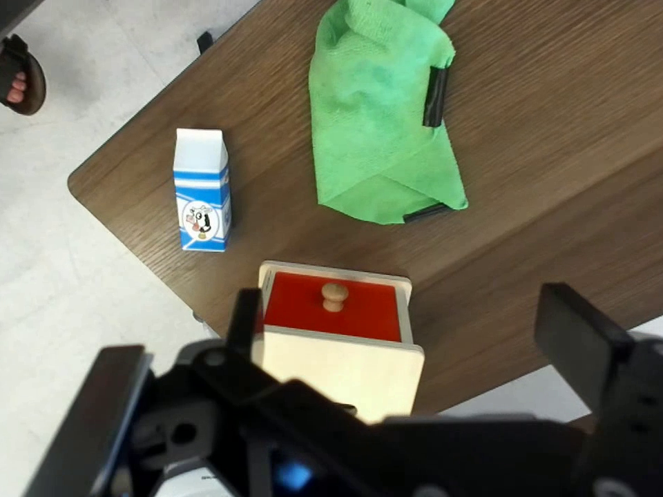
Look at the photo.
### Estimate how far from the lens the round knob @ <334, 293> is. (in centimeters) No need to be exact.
45 centimetres

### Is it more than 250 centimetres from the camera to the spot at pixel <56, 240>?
no

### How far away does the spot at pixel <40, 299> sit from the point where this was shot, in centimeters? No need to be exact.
144 centimetres

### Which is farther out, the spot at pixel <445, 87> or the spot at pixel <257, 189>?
the spot at pixel <257, 189>

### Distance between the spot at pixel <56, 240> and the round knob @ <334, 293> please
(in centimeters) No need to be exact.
116 centimetres

